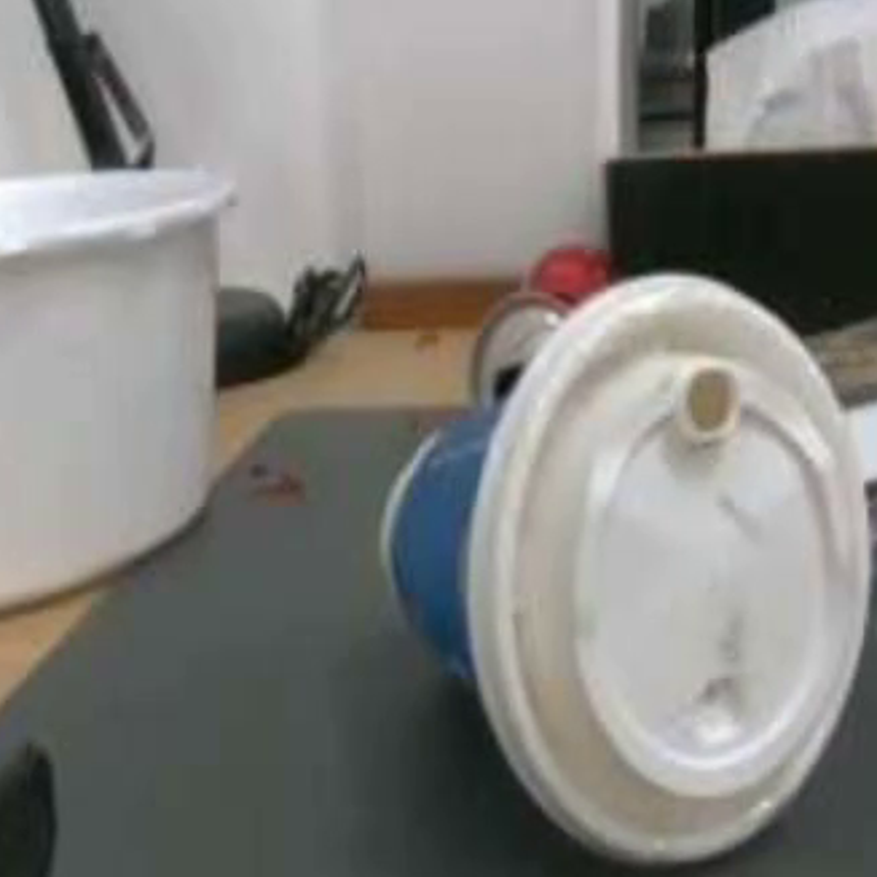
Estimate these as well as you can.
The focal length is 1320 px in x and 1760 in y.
The breadth of the cup is about 87 millimeters.
The cup appears at a camera distance of 248 millimeters.
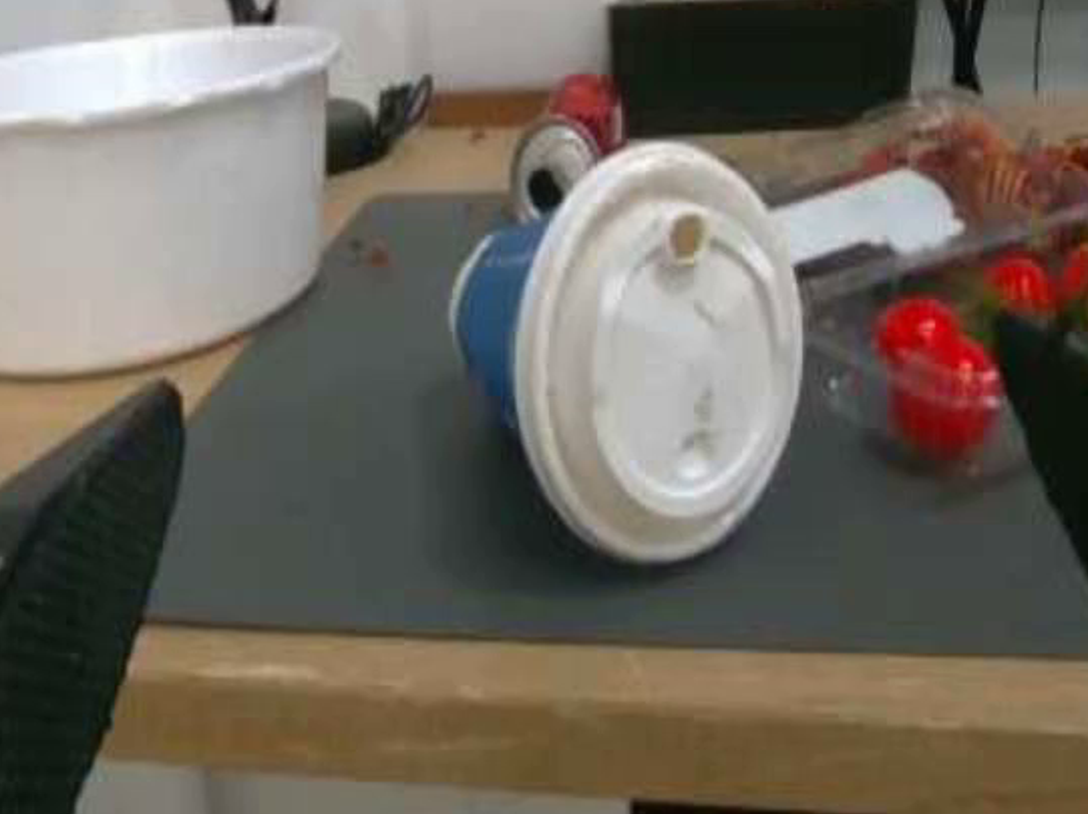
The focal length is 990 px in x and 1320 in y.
The cup appears at a camera distance of 260 millimeters.
